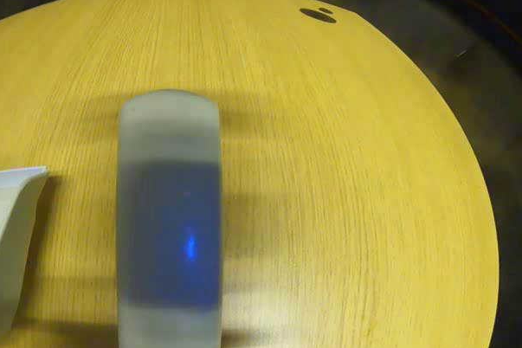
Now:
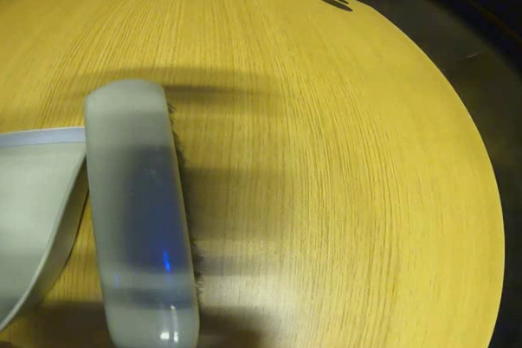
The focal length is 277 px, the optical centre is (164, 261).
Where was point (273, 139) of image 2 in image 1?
[252, 159]
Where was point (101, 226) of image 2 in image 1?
moved
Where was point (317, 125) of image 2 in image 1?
[298, 140]
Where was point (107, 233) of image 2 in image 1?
moved
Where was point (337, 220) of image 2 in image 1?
[319, 235]
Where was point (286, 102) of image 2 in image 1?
[266, 119]
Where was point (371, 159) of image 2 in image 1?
[356, 170]
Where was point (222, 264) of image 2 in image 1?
hidden
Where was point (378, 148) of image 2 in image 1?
[364, 158]
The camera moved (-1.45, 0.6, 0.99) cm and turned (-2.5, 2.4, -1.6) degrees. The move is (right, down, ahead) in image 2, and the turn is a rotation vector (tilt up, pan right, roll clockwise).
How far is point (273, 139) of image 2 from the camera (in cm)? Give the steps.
Match in image 1: (252, 159)
Lens distortion: too large to triangulate
Estimated depth ≈ 13.6 cm
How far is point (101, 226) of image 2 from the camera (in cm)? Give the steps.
Match in image 1: it moved, so can't triangulate
Estimated depth ≈ 11.1 cm
